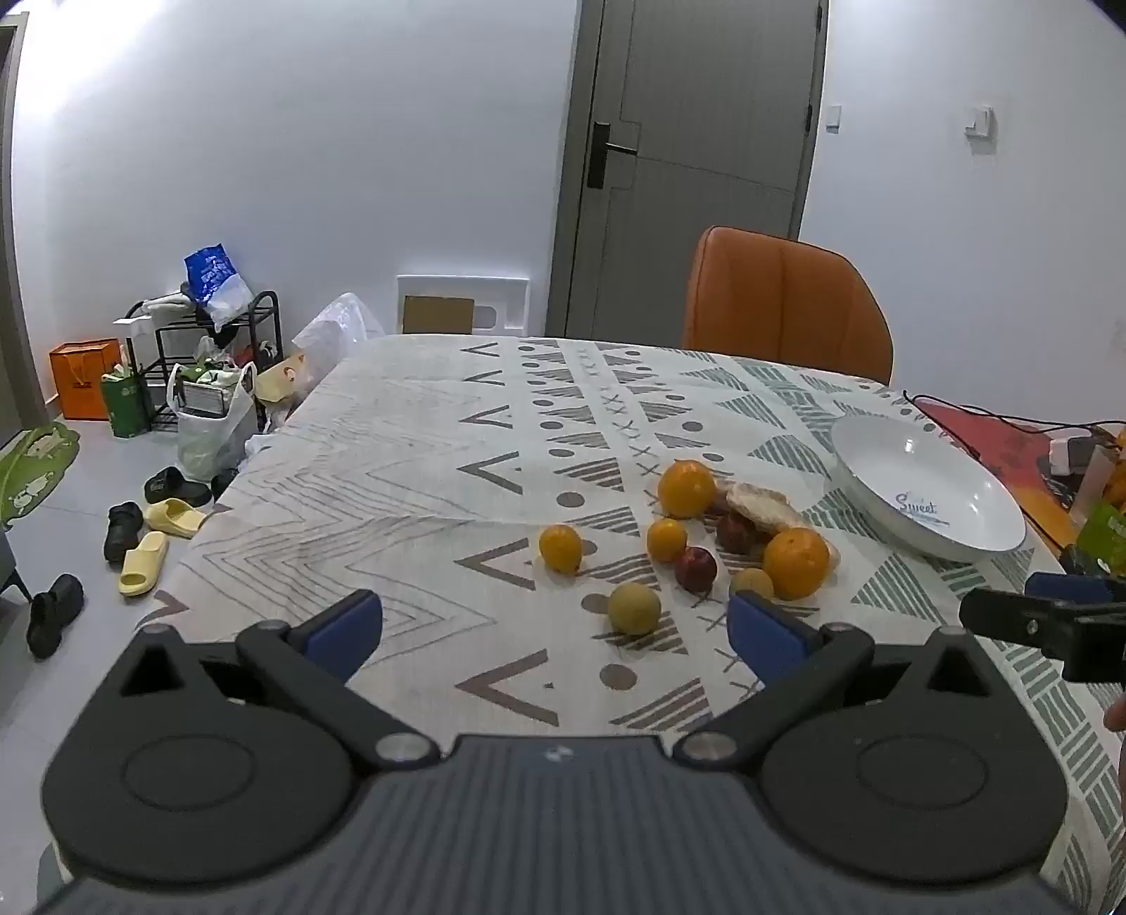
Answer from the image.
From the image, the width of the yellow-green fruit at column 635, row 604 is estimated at 2.7 cm.
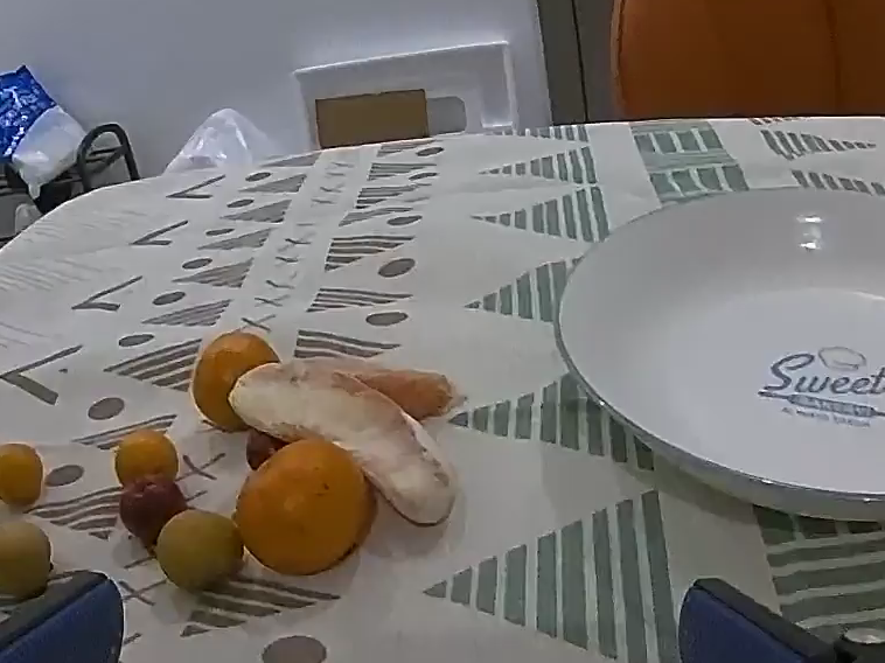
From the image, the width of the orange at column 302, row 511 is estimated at 4.3 cm.
